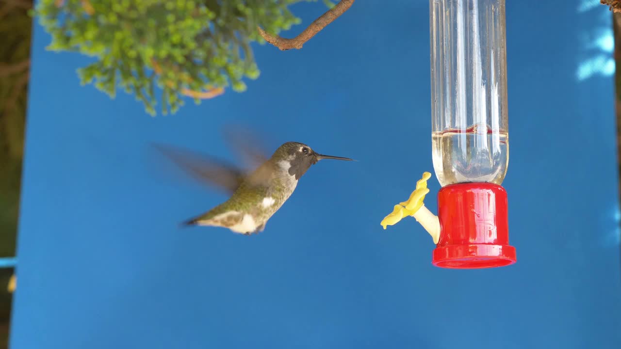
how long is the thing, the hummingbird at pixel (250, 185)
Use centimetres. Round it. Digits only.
11
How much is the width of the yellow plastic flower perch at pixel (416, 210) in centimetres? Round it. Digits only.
3
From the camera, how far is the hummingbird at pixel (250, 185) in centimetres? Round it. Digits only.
61
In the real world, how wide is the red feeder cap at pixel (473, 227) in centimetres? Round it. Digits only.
4
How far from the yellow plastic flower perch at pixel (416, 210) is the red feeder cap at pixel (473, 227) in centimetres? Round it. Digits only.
3
